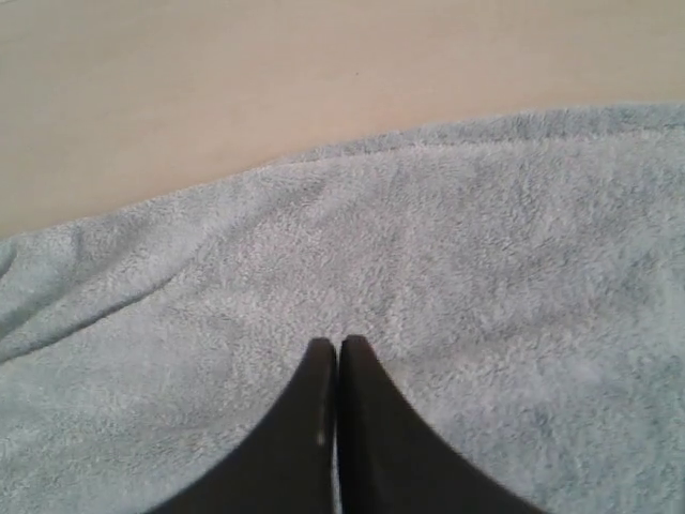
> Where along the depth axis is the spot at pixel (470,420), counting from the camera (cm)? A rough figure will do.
Roughly 27 cm.
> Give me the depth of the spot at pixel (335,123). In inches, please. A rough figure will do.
15 in or so.
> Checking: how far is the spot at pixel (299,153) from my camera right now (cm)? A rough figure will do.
Its depth is about 37 cm.
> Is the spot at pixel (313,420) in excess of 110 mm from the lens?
No.
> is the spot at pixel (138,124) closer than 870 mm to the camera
Yes.
